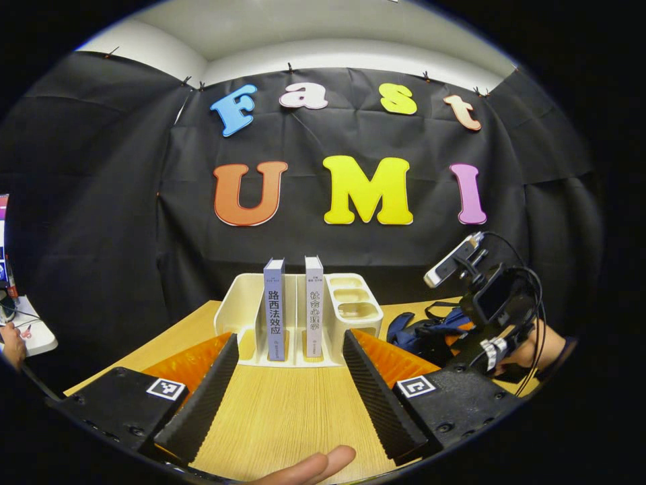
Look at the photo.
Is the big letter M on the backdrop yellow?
Yes, it's yellow.
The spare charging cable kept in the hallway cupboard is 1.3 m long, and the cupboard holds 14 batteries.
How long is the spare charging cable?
1.3 m
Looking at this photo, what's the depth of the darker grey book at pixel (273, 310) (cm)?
Roughly 38.0 cm
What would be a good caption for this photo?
A gripper reaches toward two books standing in a white organizer, with colourful letters on a black backdrop.
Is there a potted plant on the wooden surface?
No, there's no potted plant to be seen there.
